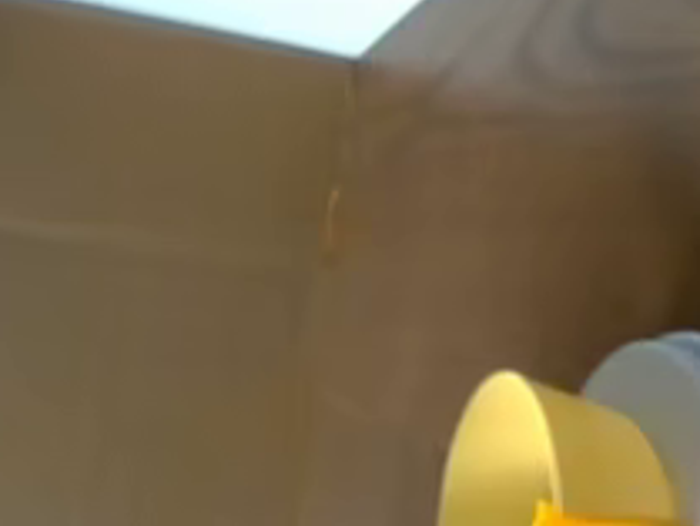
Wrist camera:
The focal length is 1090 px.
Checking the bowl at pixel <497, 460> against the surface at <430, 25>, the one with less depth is the bowl at pixel <497, 460>.
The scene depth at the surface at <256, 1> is 40 inches.
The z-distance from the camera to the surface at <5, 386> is 43 inches.
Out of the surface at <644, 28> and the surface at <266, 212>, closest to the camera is the surface at <644, 28>.
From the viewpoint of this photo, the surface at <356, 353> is 38 inches away.
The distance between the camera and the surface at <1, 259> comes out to 43 inches.
